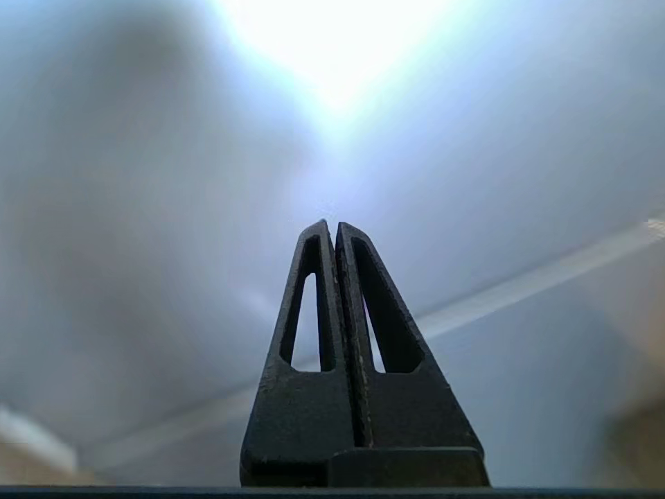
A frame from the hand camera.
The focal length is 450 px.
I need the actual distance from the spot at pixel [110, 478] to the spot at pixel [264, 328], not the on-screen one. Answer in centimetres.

approx 25.2 centimetres

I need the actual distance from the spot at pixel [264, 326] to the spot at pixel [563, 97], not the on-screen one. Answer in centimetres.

approx 27.4 centimetres

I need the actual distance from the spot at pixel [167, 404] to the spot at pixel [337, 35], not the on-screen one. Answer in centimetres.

approx 33.0 centimetres

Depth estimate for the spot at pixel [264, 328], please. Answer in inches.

Close to 14.3 inches.

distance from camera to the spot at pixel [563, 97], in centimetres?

31.1 centimetres or so.

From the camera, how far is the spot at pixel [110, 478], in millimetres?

It's 434 millimetres away.

